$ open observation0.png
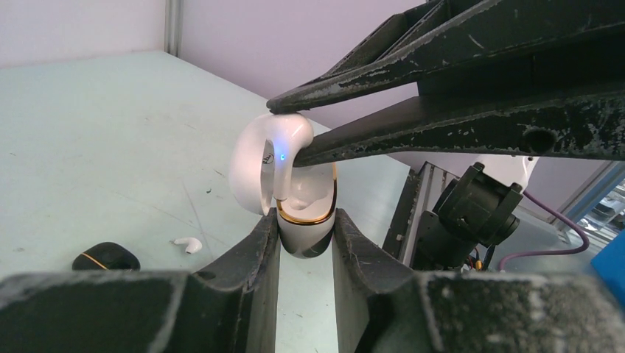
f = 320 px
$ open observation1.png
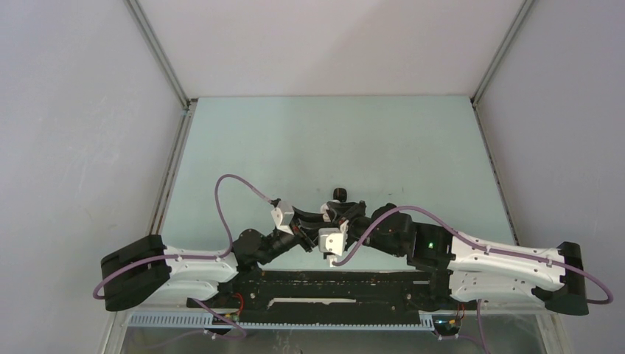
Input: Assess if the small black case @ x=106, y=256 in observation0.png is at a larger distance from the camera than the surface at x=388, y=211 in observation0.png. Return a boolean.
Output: False
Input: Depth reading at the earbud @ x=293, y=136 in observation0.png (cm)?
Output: About 10.6 cm.
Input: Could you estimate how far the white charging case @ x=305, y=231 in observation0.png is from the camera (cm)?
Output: About 11.3 cm.
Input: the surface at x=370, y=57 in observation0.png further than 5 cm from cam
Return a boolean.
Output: True
